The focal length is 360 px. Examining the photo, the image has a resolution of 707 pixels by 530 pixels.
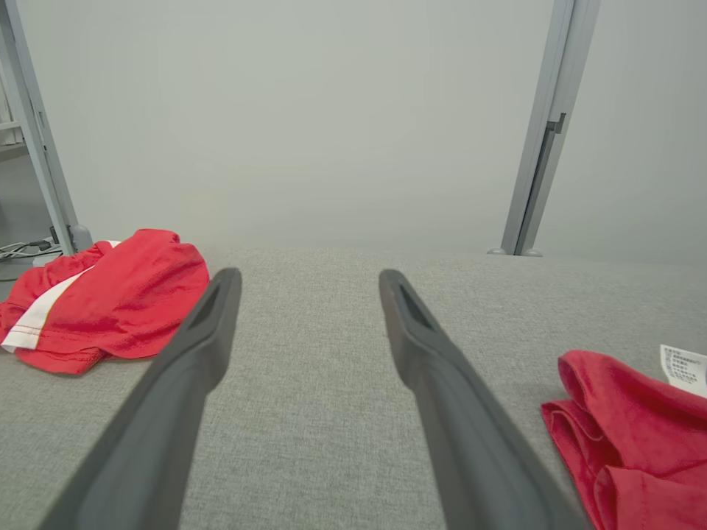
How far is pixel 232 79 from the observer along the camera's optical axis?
24.84 inches

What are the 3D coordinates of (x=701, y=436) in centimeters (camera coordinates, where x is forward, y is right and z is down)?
(21.7, 20.2, 9.9)

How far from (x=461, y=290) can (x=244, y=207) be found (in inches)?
21.03

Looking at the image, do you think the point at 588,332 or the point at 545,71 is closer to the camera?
the point at 588,332

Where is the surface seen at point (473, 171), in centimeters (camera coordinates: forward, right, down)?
(68.3, 22.2, -17.2)

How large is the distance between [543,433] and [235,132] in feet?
2.203

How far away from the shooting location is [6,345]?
0.844ft

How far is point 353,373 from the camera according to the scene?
262 mm

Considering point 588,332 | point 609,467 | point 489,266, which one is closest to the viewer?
point 609,467

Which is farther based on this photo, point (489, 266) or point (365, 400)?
point (489, 266)

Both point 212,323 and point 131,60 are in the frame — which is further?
point 131,60

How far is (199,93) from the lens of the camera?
0.645 m

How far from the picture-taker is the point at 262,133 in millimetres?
675

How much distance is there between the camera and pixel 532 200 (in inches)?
28.10

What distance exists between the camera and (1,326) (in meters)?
0.277

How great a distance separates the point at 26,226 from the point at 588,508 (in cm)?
188.4

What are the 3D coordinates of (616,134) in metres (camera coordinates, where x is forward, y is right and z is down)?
(0.641, 0.453, -0.226)

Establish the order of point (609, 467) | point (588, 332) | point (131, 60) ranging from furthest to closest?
1. point (131, 60)
2. point (588, 332)
3. point (609, 467)

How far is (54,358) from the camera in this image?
0.265 metres

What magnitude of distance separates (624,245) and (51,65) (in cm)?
118.7

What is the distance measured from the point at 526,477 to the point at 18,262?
1561 mm

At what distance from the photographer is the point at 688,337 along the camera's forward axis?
1.011 ft

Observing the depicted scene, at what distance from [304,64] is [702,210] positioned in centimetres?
77.6
